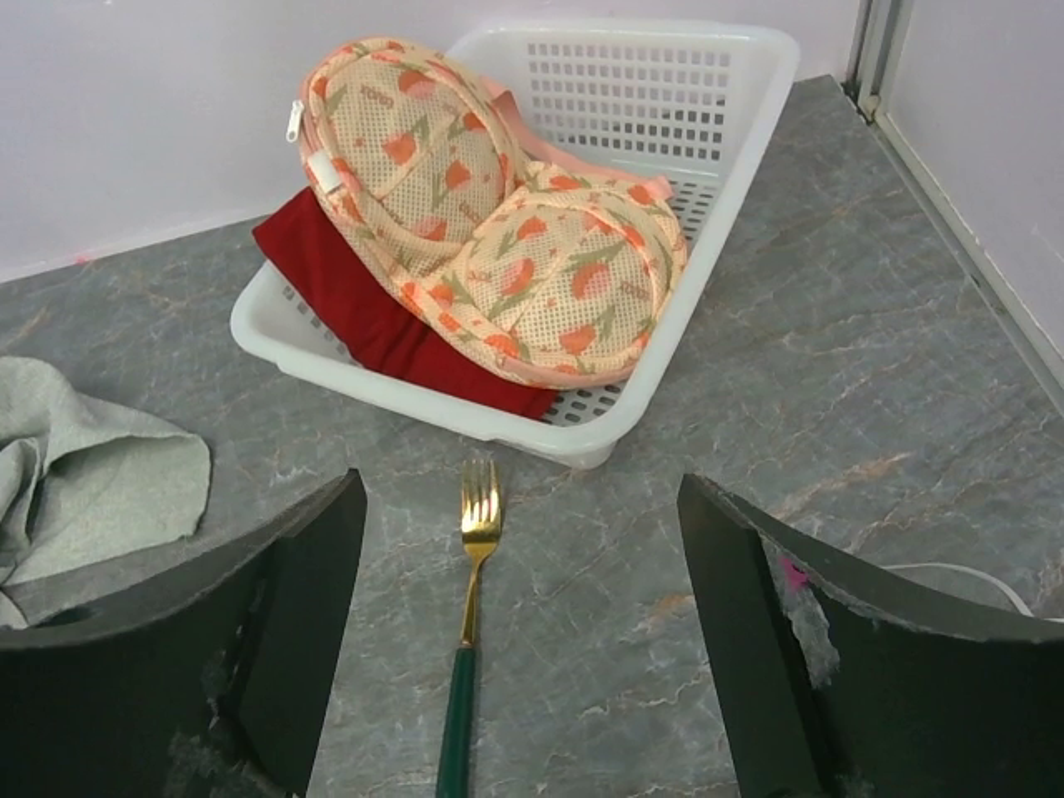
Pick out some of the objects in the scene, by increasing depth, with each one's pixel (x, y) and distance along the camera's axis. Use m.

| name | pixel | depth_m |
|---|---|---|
| green handled gold fork | [481, 509] | 0.397 |
| dark red cloth | [300, 240] | 0.406 |
| floral mesh laundry bag | [541, 265] | 0.421 |
| white plastic basket | [697, 105] | 0.483 |
| gray cloth | [83, 481] | 0.486 |

